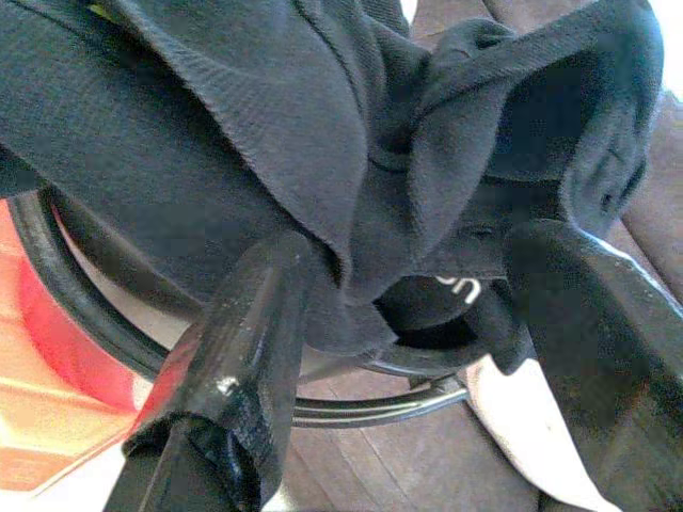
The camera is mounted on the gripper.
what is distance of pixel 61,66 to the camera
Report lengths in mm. 82mm
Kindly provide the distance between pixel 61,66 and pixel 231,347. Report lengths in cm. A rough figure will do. 7cm
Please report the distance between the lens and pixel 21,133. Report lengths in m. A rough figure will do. 0.08m
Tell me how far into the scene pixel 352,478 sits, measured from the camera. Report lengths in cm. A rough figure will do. 59cm
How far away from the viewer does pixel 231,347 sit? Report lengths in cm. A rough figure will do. 6cm
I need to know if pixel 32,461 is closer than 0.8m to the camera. yes
